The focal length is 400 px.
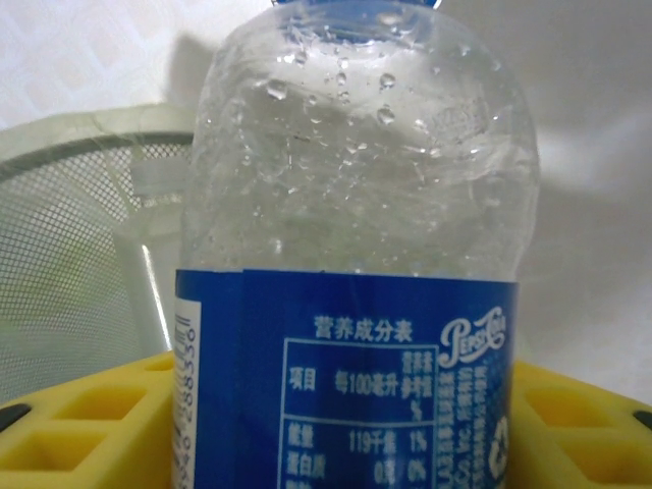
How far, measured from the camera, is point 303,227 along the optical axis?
0.07m

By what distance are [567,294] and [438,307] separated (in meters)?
0.40

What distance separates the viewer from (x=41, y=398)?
2.67 inches

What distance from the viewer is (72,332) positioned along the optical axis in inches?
10.45

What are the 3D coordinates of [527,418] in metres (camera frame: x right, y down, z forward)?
(0.033, 0.028, 0.063)

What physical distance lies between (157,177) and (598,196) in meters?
0.32

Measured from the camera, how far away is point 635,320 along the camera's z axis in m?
0.39

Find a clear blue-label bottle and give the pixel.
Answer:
(352,255)

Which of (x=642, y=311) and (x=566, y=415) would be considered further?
(x=642, y=311)

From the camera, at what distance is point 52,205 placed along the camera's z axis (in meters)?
0.20

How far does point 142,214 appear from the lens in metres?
0.24

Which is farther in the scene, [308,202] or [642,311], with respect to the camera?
[642,311]

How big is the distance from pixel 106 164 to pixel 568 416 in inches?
8.92

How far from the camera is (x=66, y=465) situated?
0.200 feet

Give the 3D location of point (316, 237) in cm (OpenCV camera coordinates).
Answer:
(-0.1, -0.1, 6.7)

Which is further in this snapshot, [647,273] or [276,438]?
[647,273]

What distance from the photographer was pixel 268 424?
0.05 m
